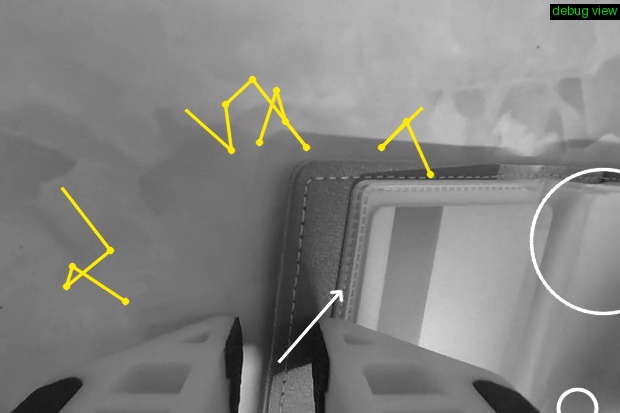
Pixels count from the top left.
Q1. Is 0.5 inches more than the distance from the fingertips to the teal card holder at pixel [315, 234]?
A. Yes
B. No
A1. B

